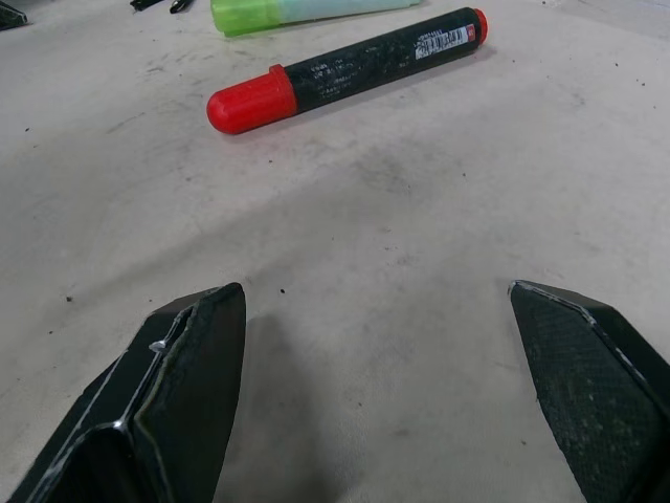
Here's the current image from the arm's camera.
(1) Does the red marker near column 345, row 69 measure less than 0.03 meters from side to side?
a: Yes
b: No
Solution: a
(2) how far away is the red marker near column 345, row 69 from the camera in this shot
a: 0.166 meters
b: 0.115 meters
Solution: a
